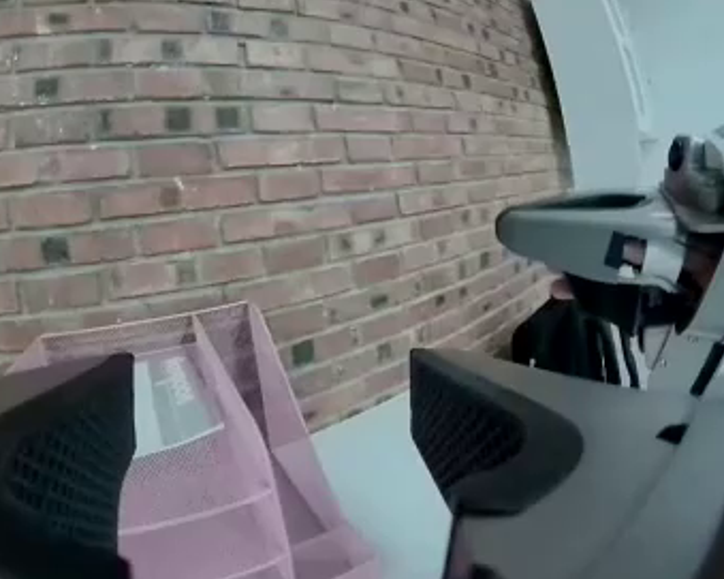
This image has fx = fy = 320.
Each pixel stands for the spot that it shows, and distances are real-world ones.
How long would a straight line from the point at (229,184) to the point at (133,163) be? Reply in plain English. Answer: The distance from the point at (229,184) to the point at (133,163) is 5.9 inches.
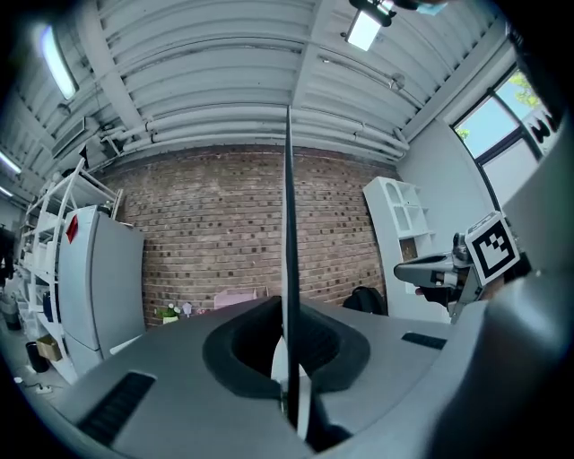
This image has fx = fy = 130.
How long would a straight line from the point at (258,186) to the point at (260,266) be? Reply in plain English. Answer: The distance from the point at (258,186) to the point at (260,266) is 29.1 inches.
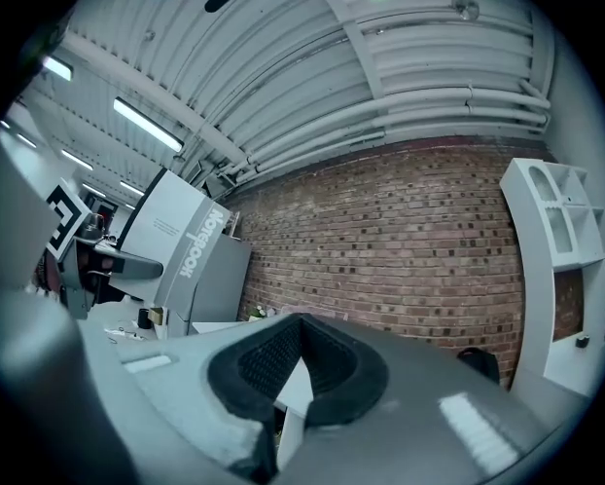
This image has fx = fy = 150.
How long would a straight line from the notebook at (183,255) to the point at (340,261) be? Reply in plain English. Answer: The distance from the notebook at (183,255) to the point at (340,261) is 39.5 inches.
